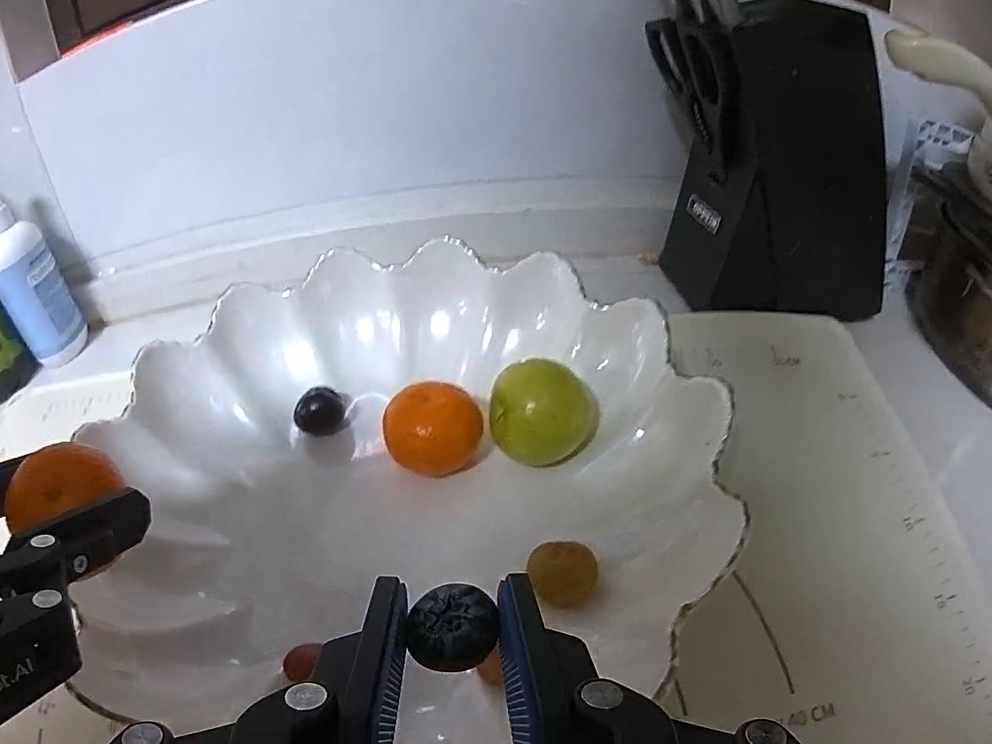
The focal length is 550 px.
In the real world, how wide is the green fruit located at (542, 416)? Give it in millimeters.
Roughly 49 mm.
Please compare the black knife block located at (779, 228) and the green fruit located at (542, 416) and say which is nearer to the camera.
The green fruit is closest.
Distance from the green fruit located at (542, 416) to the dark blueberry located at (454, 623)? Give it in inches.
I'd say 5.4 in.
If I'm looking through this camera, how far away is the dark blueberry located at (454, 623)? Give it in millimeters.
It's about 109 mm away.
